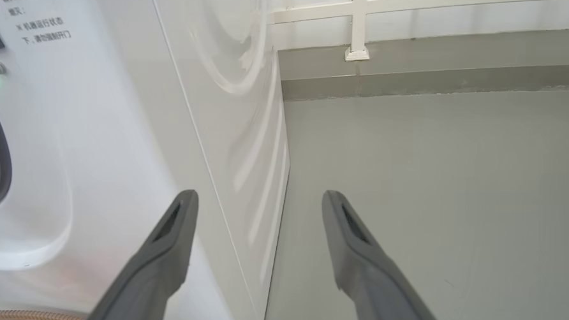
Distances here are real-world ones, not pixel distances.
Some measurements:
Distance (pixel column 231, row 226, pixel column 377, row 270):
26.9 cm
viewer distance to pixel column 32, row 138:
22.4 cm
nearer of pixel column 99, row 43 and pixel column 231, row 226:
pixel column 99, row 43
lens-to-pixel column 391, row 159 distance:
80.0 cm
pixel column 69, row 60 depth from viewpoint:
15.8 cm
